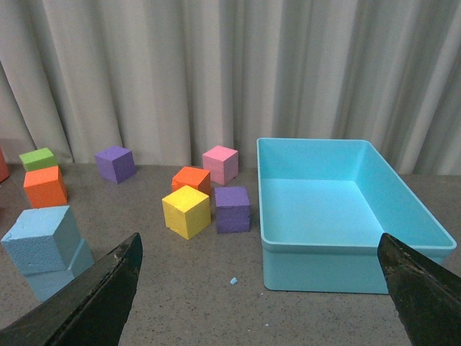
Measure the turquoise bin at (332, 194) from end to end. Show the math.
True span ≈ 27.4 cm
Endpoints: (260, 215), (432, 215)
Span in pixels = 432 - 260 = 172 px
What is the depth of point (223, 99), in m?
0.649
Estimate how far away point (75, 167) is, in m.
0.726
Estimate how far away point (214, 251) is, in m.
0.474
